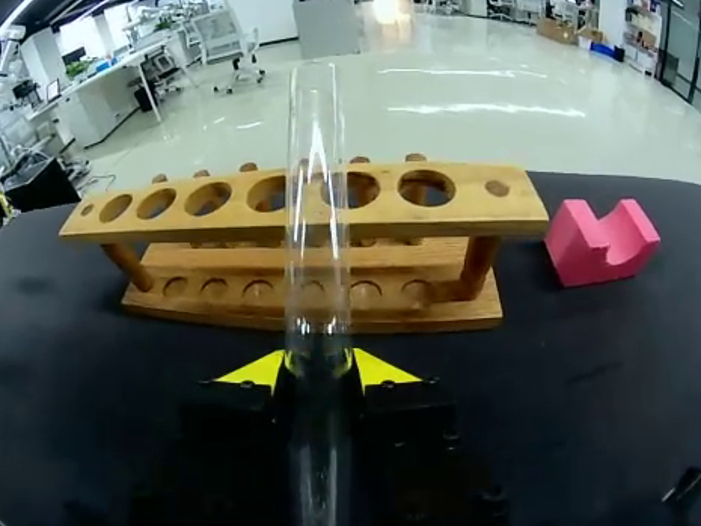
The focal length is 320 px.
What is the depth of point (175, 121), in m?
2.61
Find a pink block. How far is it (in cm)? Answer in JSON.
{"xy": [593, 249], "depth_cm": 13.4}
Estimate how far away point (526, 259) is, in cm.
18.0
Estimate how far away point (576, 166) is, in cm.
149.2
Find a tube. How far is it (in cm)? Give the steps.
Location: (318, 357)
Opposite edges: (285, 322), (348, 322)
Span in the image = 348 - 285 = 63 px
Physical span: about 1.9 cm
Depth = focal length * physical span / span in the image = 320 * 1.9 / 63 = 9.7 cm
